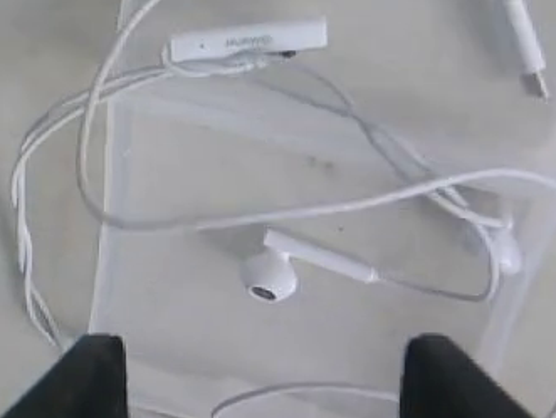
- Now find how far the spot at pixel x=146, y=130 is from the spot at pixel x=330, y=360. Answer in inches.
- I'd say 3.4 in.
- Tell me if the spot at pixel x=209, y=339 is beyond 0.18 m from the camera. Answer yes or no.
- Yes.
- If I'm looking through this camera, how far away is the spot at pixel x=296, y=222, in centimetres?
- About 22.7 cm.
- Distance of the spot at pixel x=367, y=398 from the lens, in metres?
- 0.251 m, roughly.
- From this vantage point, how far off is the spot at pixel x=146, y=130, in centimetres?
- It's 22.2 cm away.
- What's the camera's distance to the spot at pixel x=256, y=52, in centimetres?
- Maybe 20.7 cm.
